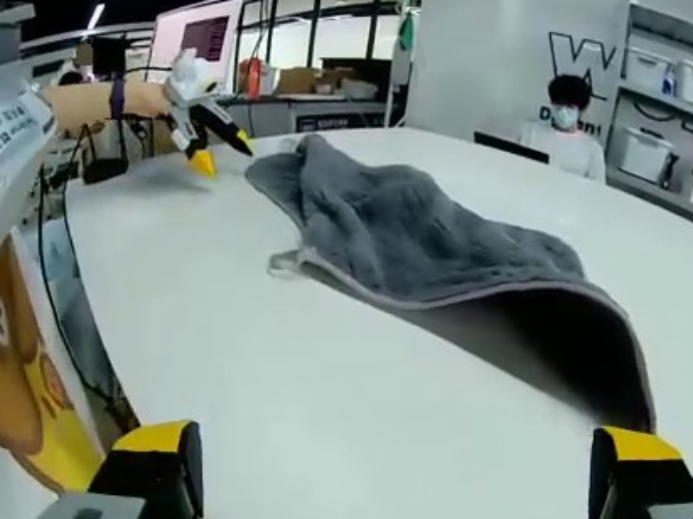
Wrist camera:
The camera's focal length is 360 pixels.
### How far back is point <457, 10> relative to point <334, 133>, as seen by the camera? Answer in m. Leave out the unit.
1.28

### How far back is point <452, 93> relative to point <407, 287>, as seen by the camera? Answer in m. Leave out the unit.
2.31

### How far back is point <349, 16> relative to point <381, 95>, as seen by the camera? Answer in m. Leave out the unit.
0.87

